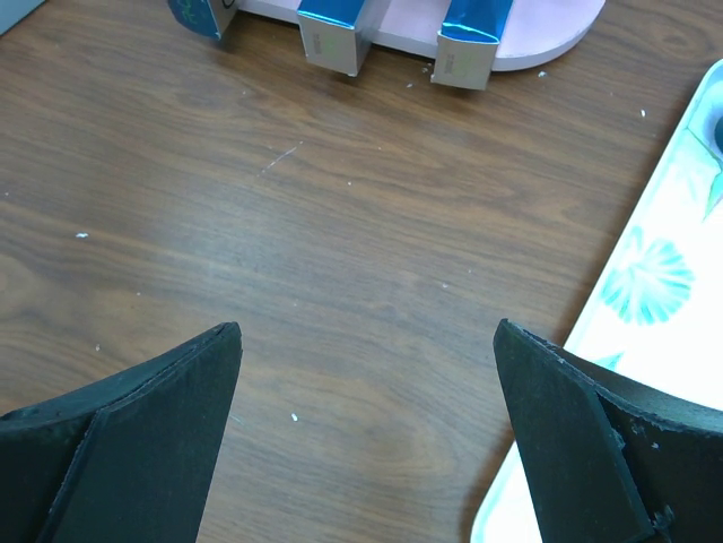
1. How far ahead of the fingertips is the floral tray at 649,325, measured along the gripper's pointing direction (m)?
0.089 metres.
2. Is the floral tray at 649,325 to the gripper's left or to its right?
Right.
